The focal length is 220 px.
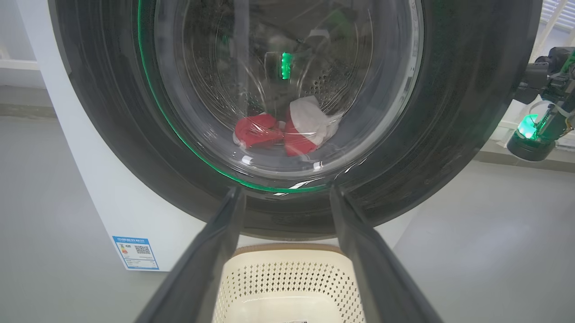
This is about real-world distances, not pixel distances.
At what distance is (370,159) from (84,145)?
0.42 m

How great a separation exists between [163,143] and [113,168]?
0.12 m

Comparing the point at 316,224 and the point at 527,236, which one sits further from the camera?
the point at 527,236

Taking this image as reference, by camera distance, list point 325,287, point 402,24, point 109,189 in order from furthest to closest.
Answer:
point 325,287
point 109,189
point 402,24

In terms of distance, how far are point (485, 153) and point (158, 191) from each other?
1.69 m

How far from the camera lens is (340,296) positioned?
47.1 centimetres

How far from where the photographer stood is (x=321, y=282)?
1.616ft

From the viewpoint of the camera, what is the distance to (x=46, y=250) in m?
0.52

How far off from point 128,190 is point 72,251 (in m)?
0.37

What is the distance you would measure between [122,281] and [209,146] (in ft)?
1.33

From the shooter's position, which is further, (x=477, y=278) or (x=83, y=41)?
(x=477, y=278)

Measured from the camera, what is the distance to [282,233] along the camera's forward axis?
0.38 meters

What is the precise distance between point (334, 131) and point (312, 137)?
0.124 feet

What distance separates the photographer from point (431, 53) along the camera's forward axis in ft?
0.81

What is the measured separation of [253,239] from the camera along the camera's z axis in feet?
1.42

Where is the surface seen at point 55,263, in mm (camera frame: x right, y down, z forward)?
(-557, 216, 491)

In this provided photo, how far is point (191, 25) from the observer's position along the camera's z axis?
0.930ft

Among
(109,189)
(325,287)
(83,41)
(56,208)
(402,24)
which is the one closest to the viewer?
(83,41)

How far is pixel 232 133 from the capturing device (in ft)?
1.21

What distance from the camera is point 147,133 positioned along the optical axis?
28.2 centimetres

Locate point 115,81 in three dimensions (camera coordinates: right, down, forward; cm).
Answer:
(-20.3, -10.9, 24.9)

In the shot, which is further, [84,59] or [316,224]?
[316,224]

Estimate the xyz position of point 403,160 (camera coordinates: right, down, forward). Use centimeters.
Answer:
(16.5, -1.8, 31.1)
